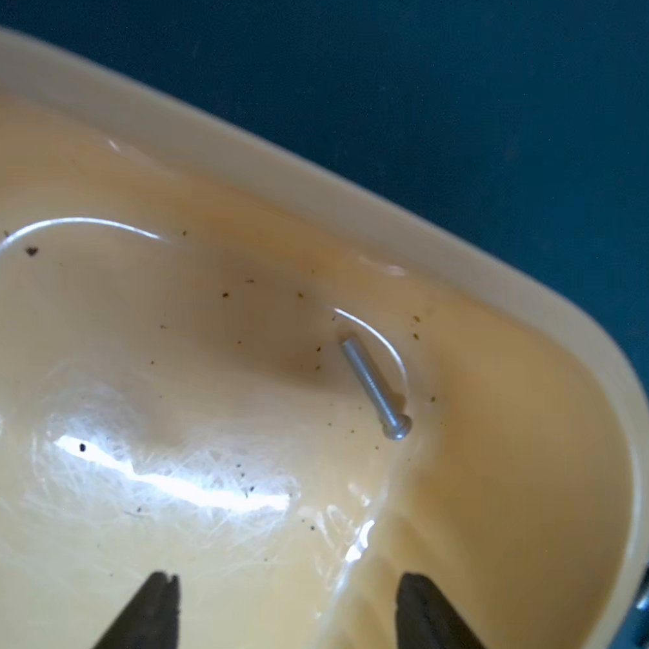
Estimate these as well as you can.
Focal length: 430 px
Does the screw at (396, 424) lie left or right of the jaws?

right

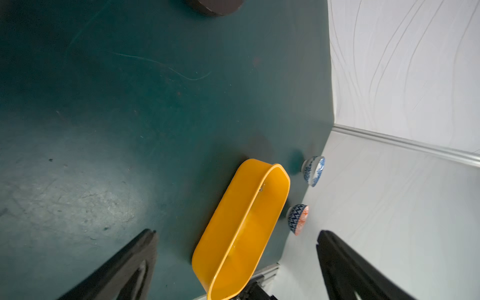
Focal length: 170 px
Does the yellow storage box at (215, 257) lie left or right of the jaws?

left

